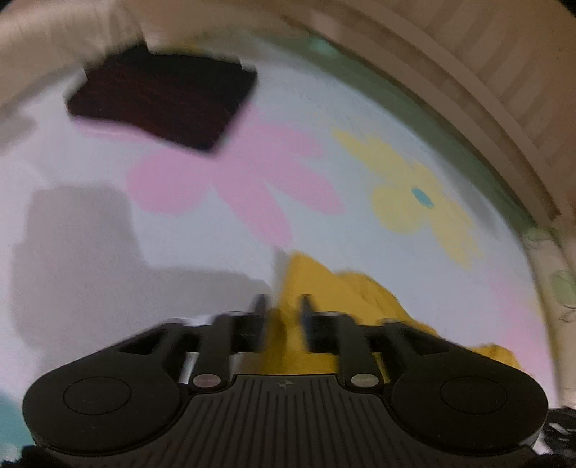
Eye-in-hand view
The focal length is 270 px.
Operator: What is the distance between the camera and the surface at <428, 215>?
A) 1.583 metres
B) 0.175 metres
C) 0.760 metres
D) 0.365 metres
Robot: D)
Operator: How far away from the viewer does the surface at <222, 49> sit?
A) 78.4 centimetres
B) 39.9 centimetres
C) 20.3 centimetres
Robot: B)
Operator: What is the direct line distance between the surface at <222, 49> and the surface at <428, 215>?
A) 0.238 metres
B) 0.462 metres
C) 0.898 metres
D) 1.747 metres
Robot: B)
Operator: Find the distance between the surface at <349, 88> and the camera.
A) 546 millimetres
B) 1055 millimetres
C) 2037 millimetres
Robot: A)
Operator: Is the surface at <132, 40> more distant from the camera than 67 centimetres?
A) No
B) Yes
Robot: A)
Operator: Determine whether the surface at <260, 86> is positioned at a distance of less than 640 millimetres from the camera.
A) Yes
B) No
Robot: A)
